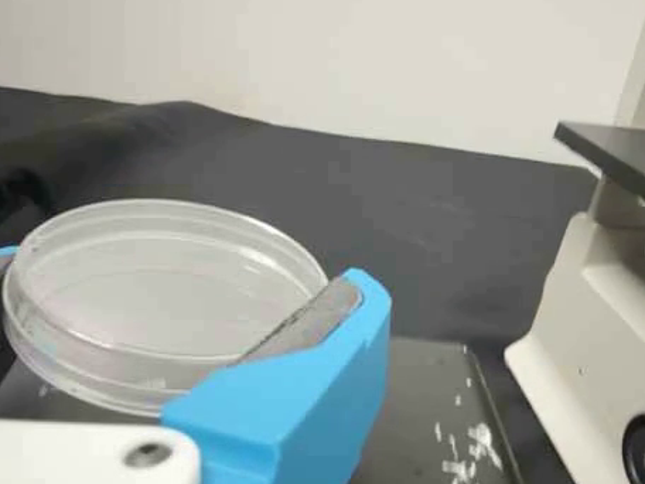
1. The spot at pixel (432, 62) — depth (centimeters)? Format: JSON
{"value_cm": 92.0}
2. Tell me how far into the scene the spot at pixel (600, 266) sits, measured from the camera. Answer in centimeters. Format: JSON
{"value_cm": 38.2}
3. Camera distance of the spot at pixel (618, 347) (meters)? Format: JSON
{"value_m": 0.339}
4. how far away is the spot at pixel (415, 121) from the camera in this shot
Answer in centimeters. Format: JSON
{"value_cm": 96.0}
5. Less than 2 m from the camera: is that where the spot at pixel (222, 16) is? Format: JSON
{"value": true}
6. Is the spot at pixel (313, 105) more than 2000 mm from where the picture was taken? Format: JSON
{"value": false}
